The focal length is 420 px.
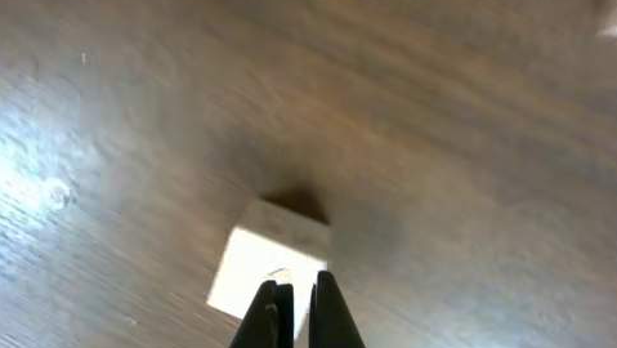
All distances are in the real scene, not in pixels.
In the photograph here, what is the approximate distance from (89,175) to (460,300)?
5.89 inches

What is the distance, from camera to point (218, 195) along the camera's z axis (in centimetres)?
15.8

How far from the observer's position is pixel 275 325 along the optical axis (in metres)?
0.077

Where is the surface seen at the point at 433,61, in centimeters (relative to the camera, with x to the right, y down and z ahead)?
(4.1, -3.8, 13.9)

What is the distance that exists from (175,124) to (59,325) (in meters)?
0.107

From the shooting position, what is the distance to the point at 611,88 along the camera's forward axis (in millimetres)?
136

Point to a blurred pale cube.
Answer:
(258,268)

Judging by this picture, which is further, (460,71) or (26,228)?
(26,228)

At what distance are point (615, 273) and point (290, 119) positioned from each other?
124 mm

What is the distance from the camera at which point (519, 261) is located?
152mm

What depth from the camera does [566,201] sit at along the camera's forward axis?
0.146 meters

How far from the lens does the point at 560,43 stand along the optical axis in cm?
13.4

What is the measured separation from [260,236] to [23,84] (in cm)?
11.2

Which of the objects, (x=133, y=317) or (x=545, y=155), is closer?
(x=545, y=155)

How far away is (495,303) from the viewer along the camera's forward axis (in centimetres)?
15.7

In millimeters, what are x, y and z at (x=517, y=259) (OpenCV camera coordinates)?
(73, 30, 152)

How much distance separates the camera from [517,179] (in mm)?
145
